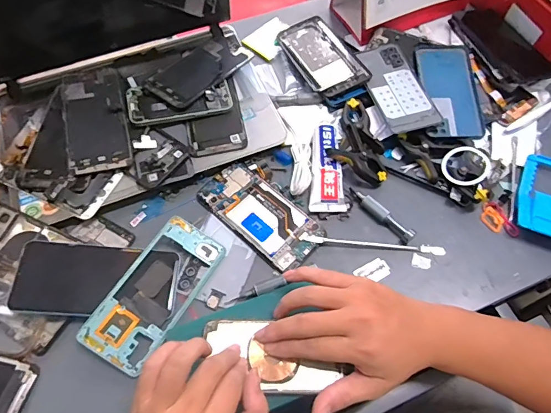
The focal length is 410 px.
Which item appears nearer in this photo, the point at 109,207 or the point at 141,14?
the point at 109,207

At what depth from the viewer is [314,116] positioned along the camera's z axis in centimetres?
54.5

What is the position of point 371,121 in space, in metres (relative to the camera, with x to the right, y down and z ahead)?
(0.127, -0.112, 0.537)

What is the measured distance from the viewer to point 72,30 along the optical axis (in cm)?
58.0

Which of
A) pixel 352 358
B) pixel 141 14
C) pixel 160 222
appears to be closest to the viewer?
pixel 352 358

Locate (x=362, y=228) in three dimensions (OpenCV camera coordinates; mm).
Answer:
(106, 27, 488)

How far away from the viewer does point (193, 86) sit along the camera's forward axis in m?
0.548

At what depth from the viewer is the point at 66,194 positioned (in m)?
0.478

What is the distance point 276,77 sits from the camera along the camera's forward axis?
1.968 feet

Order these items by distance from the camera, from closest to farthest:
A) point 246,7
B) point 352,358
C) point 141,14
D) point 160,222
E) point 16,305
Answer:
point 352,358 → point 16,305 → point 160,222 → point 141,14 → point 246,7

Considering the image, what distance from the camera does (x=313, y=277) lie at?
0.396m

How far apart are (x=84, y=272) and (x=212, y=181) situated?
0.176m

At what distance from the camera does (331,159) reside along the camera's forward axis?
0.500 metres

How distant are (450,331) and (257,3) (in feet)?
3.593

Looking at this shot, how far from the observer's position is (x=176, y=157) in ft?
1.671

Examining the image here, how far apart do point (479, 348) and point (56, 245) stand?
1.470 feet

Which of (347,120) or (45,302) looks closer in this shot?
(45,302)

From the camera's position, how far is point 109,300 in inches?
17.00

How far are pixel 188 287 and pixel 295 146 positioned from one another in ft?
0.724

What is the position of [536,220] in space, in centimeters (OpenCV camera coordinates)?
(30.0, 1.6, 45.8)

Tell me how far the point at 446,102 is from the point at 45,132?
52.1 centimetres

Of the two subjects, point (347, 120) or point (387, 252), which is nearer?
point (387, 252)

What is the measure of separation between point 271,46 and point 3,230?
433mm
